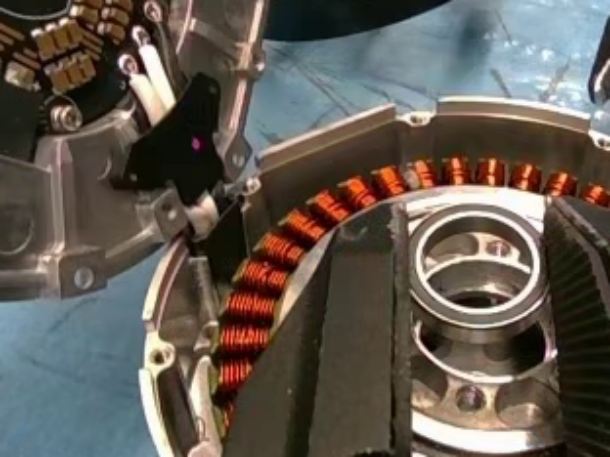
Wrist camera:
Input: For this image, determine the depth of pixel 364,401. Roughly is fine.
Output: around 7 cm
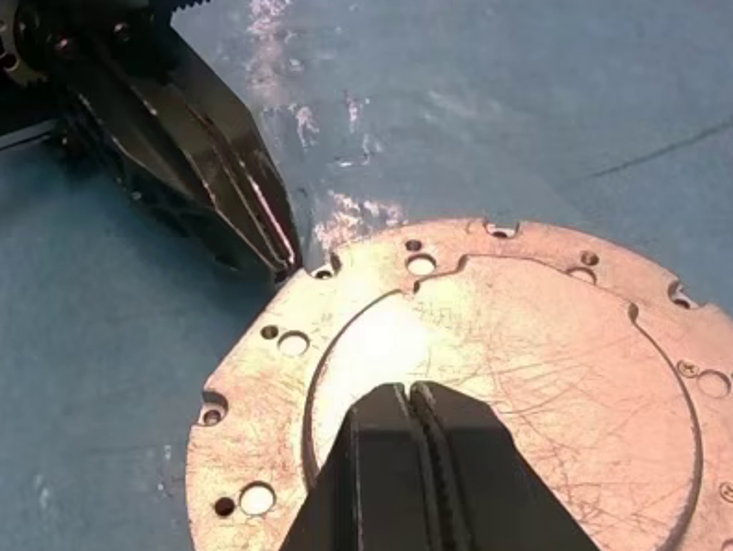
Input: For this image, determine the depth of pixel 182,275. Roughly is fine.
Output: around 18 cm
